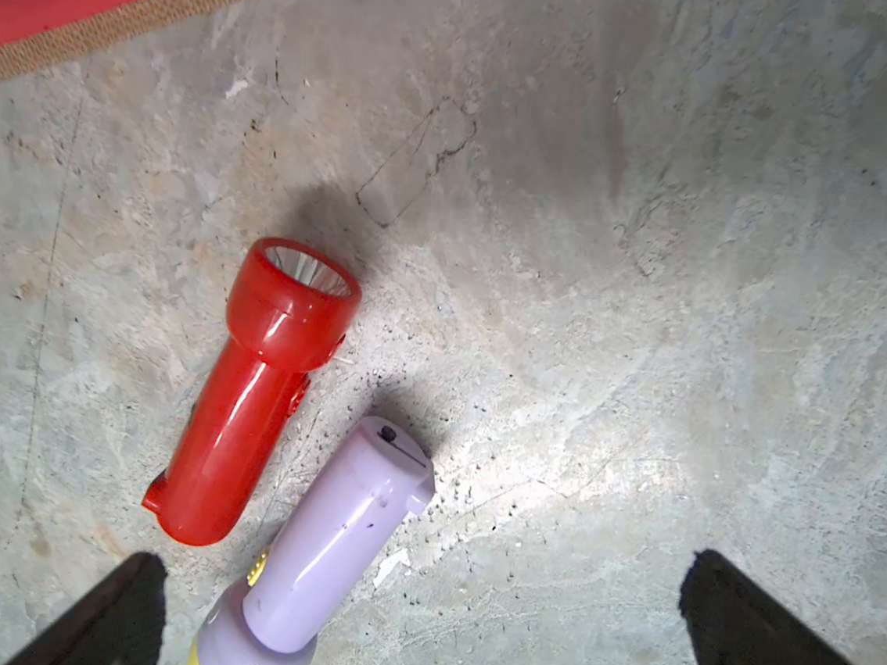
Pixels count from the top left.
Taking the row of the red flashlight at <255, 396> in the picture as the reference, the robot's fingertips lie below it.
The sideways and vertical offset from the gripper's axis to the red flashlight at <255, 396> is 2.3 inches left and 1.4 inches down.
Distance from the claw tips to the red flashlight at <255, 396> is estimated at 4.6 inches.
